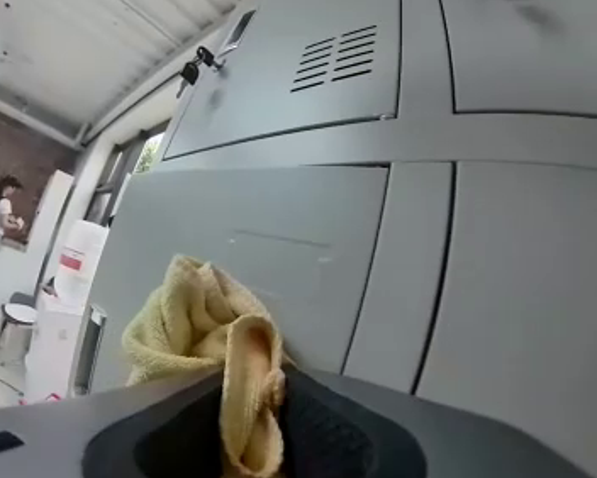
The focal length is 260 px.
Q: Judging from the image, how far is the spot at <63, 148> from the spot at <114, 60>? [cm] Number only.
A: 248.7
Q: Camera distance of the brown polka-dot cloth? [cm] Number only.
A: Not in the image.
